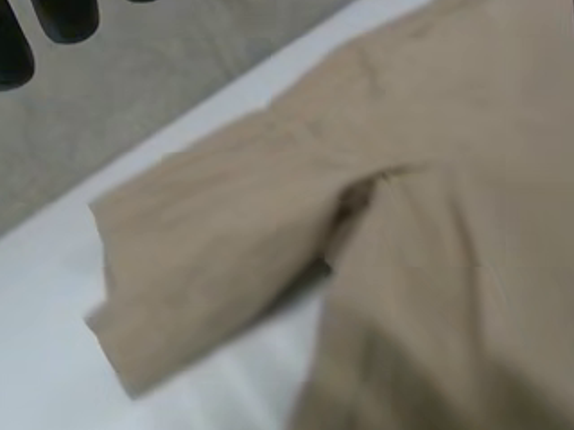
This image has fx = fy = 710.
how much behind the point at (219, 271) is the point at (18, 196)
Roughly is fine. Around 35 centimeters, I think.
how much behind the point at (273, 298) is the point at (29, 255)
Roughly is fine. Around 27 centimeters, I think.
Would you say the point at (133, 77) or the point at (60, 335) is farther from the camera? Probably the point at (133, 77).
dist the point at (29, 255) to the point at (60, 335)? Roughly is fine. Somewhere around 20 centimeters.
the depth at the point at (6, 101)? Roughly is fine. Maybe 71 centimeters.
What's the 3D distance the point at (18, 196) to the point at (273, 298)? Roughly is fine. 46 centimeters or so.
